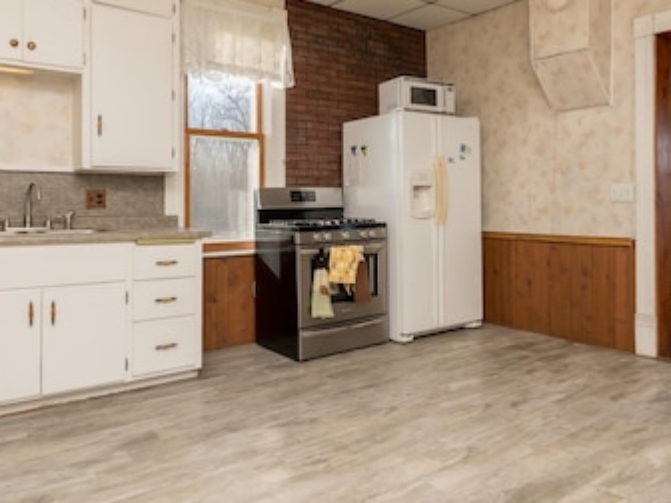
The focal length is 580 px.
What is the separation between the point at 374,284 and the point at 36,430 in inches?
94.8

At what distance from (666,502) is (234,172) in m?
3.69

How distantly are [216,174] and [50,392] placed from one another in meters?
1.98

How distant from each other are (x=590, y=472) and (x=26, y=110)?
3818 mm

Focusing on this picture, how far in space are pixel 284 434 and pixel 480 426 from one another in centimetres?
97

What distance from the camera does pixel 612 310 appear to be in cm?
428

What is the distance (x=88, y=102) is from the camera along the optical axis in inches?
146

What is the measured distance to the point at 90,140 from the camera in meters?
3.75

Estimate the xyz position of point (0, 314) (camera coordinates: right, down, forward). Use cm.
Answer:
(-172, 31, 326)

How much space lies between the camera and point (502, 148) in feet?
16.6

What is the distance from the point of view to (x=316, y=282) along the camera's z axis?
4.28 metres

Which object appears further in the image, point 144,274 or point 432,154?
point 432,154

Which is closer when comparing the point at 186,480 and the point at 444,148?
the point at 186,480

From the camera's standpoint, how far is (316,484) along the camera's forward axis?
8.10ft

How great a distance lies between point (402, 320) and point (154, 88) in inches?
99.3

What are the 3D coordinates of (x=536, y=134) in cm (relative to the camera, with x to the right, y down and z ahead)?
(172, -100, 472)

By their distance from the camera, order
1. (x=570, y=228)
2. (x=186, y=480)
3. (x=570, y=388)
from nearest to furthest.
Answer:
1. (x=186, y=480)
2. (x=570, y=388)
3. (x=570, y=228)

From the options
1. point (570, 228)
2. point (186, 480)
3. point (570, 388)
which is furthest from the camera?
point (570, 228)

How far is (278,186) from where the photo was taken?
16.1 feet

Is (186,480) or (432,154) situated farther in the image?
(432,154)

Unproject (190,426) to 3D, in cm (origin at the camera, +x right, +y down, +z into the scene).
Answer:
(-71, 87, 314)

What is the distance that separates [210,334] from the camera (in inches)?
184

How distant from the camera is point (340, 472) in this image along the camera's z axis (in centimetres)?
256
